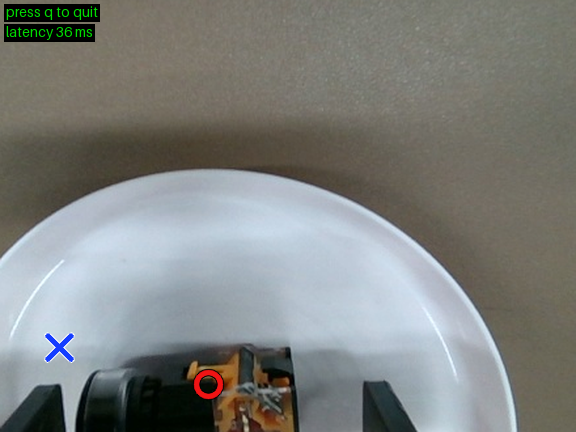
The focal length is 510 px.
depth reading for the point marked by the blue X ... 0.167 m.
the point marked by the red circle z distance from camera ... 0.153 m.
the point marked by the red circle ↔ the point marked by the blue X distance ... 0.056 m.
